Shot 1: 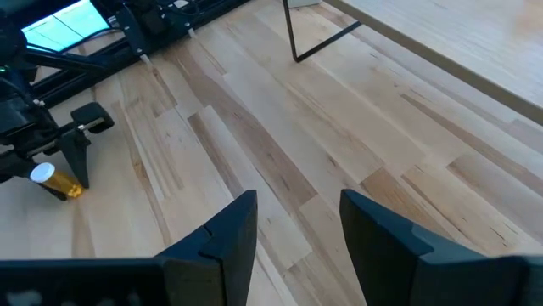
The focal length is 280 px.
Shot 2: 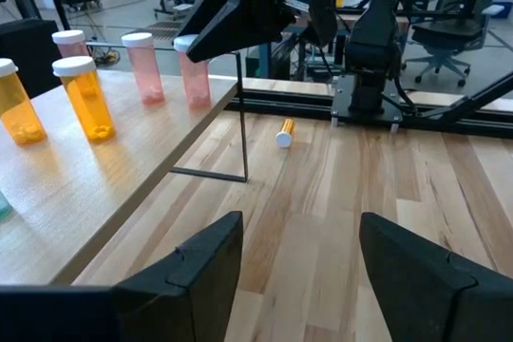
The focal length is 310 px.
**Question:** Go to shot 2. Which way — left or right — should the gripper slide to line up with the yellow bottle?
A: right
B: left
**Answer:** B: left

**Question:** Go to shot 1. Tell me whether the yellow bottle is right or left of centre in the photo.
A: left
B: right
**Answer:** A: left

